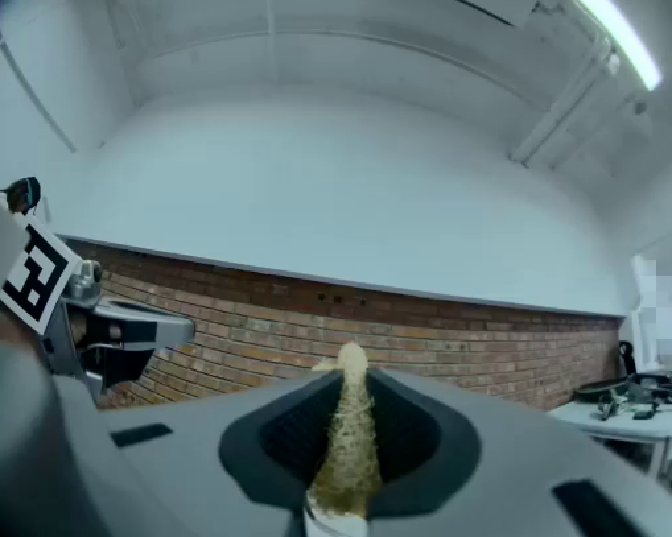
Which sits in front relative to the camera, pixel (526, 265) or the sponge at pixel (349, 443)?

sponge at pixel (349, 443)

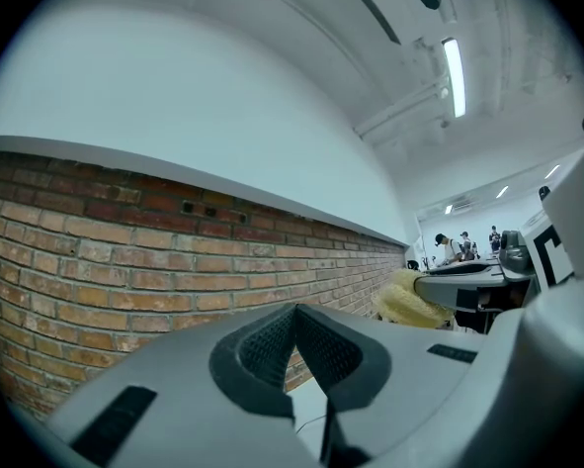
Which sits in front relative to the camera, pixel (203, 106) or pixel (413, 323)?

pixel (413, 323)

